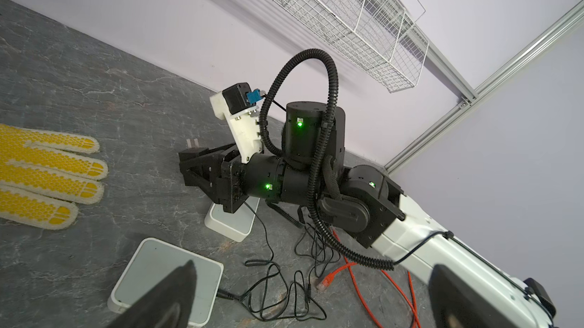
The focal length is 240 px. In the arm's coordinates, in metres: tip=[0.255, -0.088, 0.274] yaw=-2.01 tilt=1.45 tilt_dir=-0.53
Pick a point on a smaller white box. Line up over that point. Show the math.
Smaller white box: pixel (229, 224)
Spot straight below the gripper: below the image
Error right in the image ≈ 0.033 m
Error up in the image ≈ 0.184 m
Image right, in the arm's axes = (cos(yaw), sin(yaw)) = (cos(-2.01), sin(-2.01)) = (-0.425, -0.905)
Image up, in the arm's axes = (-sin(yaw), cos(yaw)) = (0.905, -0.425)
Move = error right × image right + error up × image up = 0.033 × (-0.425, -0.905) + 0.184 × (0.905, -0.425) = (0.152, -0.108) m
Target = tip + move = (0.255, -0.088) + (0.152, -0.108) = (0.407, -0.196) m
Length of the move = √(0.152² + (-0.108)²) = 0.186 m
Lined up already (within 0.02 m)? 0.186 ≥ 0.02, so no
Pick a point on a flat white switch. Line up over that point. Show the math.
Flat white switch: pixel (155, 266)
Spot straight below the gripper: below the image
Error right in the image ≈ -0.036 m
Error up in the image ≈ 0.105 m
Image right, in the arm's axes = (cos(yaw), sin(yaw)) = (cos(-2.01), sin(-2.01)) = (-0.425, -0.905)
Image up, in the arm's axes = (-sin(yaw), cos(yaw)) = (0.905, -0.425)
Move = error right × image right + error up × image up = -0.036 × (-0.425, -0.905) + 0.105 × (0.905, -0.425) = (0.110, -0.012) m
Target = tip + move = (0.255, -0.088) + (0.110, -0.012) = (0.365, -0.100) m
Length of the move = √(0.110² + (-0.012)²) = 0.111 m
Lined up already (within 0.02 m)? 0.111 ≥ 0.02, so no
